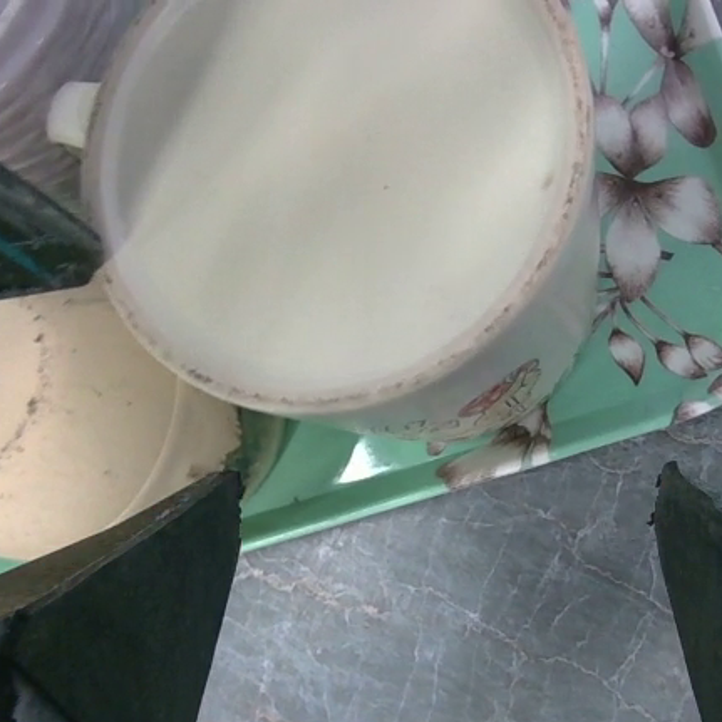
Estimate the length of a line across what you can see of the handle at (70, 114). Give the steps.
Real size ≈ 1.6 cm
Opposite edges: (63, 144), (78, 82)
Apparent size = √((78 - 63)² + (144 - 82)²) = 64 px
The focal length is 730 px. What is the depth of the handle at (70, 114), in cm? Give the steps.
Depth = focal length × real size / apparent size = 730 × 1.6 / 64 = 18.2 cm
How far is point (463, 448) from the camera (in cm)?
23.5
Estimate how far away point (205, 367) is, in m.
0.135
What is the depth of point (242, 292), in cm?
13.6
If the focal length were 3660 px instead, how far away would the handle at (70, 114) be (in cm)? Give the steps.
Depth = focal length × real size / apparent size = 3660 × 1.6 / 64 = 91.5 cm
